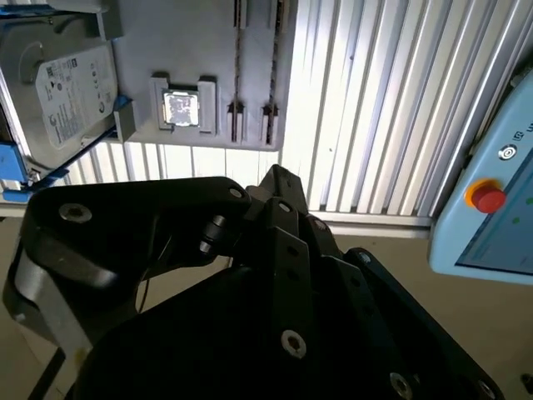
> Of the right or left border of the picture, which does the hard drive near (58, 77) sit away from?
right
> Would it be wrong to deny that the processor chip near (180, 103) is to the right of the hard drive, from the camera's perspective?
yes
